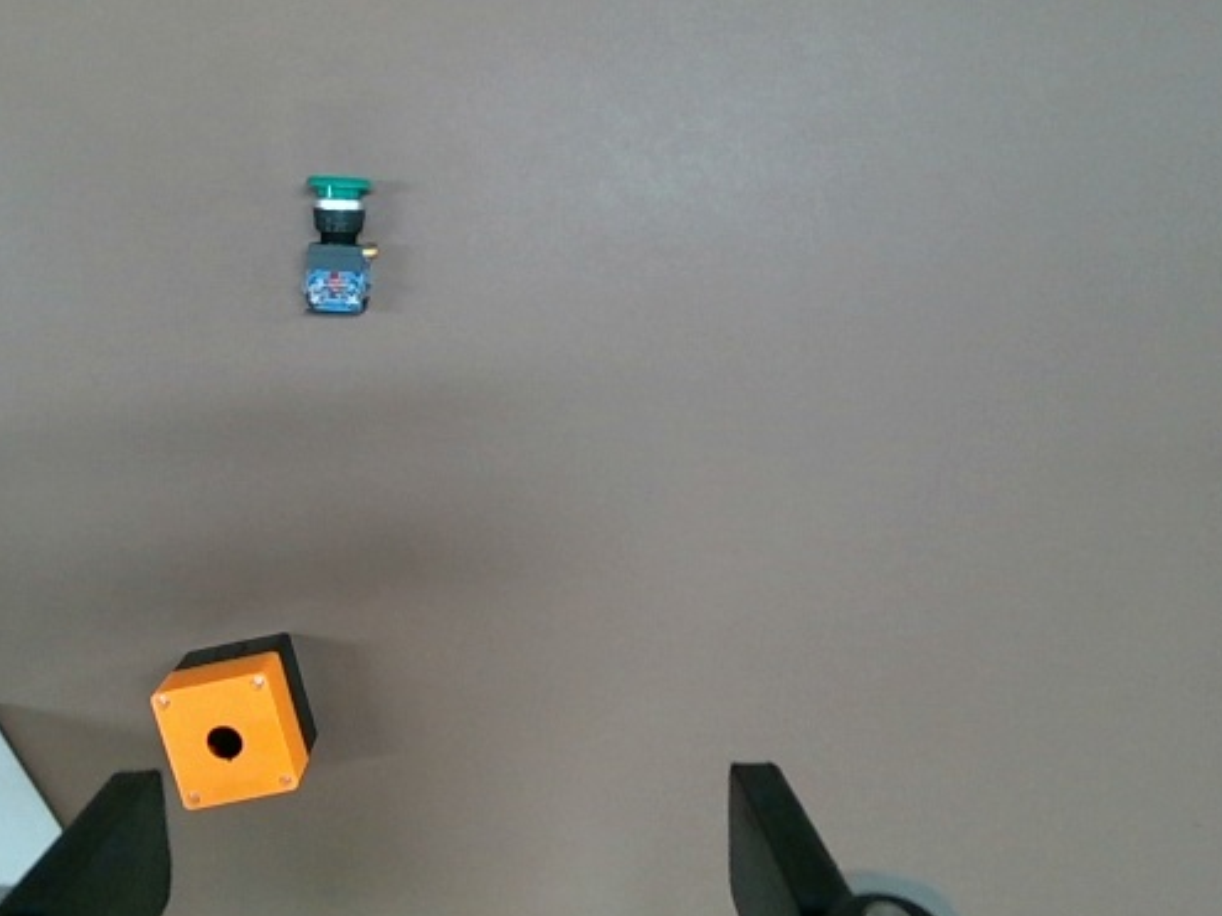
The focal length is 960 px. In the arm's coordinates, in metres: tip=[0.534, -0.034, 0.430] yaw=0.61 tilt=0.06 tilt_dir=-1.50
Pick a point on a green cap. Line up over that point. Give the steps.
Green cap: at (334, 186)
Going straight down, the gripper lands at: (510, 412)
Offset right in the picture ≈ -0.098 m
Offset up in the picture ≈ 0.136 m
Picture right, in the arm's axes = (cos(yaw), sin(yaw)) = (cos(0.61), sin(0.61)) = (0.820, 0.573)
Picture up, in the arm's axes = (-sin(yaw), cos(yaw)) = (-0.573, 0.820)
Move = offset right × picture right + offset up × picture up = -0.098 × (0.820, 0.573) + 0.136 × (-0.573, 0.820) = (-0.158, 0.055) m
Target = tip + move = (0.534, -0.034) + (-0.158, 0.055) = (0.376, 0.021) m
Length of the move = √((-0.158)² + 0.055²) = 0.167 m
Lined up before moving (within 0.02 m)? 0.167 ≥ 0.02, so no
